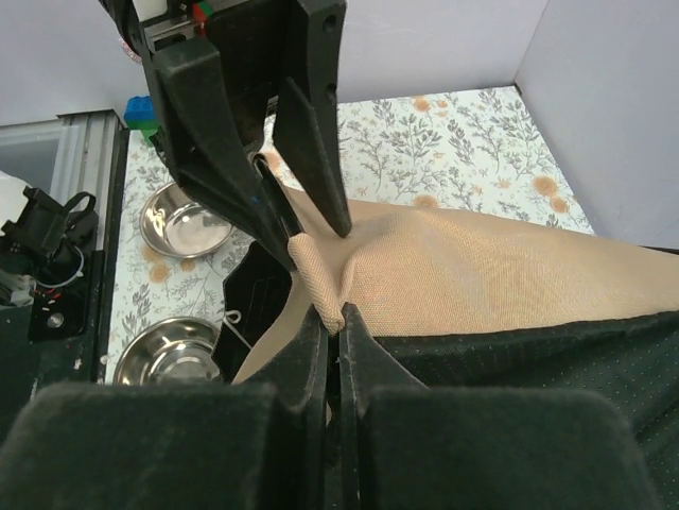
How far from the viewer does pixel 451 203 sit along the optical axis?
646mm

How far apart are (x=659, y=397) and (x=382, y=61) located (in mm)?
651

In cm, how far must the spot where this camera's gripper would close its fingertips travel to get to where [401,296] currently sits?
6.0

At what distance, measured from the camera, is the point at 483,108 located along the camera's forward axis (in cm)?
75.1

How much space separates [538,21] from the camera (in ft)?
2.293

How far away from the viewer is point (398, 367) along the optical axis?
8.9cm

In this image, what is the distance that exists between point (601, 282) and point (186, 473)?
270mm

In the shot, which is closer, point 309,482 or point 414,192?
point 309,482

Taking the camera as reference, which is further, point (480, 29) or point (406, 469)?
point (480, 29)

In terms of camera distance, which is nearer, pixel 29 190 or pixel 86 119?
pixel 29 190

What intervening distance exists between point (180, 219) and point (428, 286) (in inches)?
19.72

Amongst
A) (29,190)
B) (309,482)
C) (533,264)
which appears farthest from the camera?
(29,190)

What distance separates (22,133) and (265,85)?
0.740 meters

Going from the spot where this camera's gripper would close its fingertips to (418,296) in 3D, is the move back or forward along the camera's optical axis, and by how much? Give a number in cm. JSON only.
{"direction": "forward", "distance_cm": 5.6}

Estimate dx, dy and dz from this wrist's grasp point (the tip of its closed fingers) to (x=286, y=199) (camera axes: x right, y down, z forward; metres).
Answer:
(-0.025, -0.049, 0.058)

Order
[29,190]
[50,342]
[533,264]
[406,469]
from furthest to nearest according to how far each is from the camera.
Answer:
[50,342] > [29,190] > [533,264] > [406,469]

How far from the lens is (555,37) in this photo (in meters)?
0.669

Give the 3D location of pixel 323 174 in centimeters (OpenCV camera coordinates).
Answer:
(-0.9, -4.4, 21.9)

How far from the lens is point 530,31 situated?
714mm

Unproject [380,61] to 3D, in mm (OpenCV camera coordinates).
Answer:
(70, -344, 719)

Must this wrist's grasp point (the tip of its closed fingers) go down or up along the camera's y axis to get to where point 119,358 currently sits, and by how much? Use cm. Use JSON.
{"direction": "down", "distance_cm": 10.5}

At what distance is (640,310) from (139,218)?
2.027ft

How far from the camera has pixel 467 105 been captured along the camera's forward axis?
2.470 ft

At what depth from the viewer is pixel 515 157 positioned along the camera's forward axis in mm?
695

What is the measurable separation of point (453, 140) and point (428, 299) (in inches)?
22.49

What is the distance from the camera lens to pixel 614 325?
0.229m

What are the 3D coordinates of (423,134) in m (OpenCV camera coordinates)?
(0.145, -0.215, 0.717)
